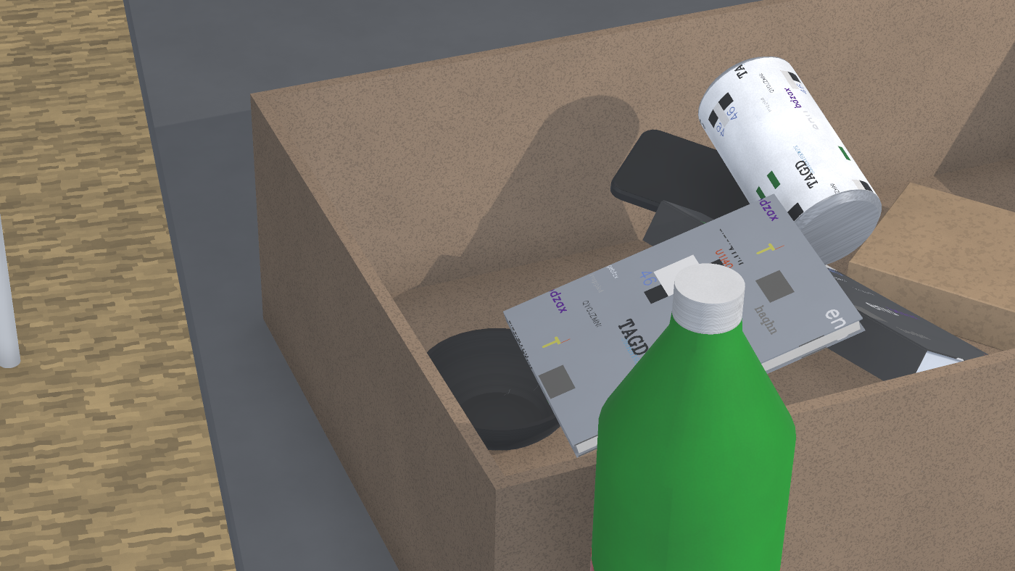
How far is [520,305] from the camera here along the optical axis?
48.90 inches

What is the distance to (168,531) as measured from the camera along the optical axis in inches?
99.92

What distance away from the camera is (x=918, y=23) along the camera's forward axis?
4.874 feet

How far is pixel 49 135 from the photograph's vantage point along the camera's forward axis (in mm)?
3270

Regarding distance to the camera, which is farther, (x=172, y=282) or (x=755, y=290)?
(x=172, y=282)

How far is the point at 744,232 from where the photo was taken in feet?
4.062

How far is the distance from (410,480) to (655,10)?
73.0 centimetres

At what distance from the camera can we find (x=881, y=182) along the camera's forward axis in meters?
1.554

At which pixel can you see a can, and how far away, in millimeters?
(789,153), 1265 millimeters

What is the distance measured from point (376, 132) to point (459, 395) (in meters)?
0.175

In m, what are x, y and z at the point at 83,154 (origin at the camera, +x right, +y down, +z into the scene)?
(-0.636, -0.196, 3.227)

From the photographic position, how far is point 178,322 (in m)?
2.881

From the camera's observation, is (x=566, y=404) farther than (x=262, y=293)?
No

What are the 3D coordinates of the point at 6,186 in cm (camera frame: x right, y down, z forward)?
(-73.4, -14.5, 315.1)

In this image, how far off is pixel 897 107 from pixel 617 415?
647 millimetres

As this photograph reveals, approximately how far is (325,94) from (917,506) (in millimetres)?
447

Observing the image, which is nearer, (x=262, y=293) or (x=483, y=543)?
(x=483, y=543)

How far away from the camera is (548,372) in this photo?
119.9cm
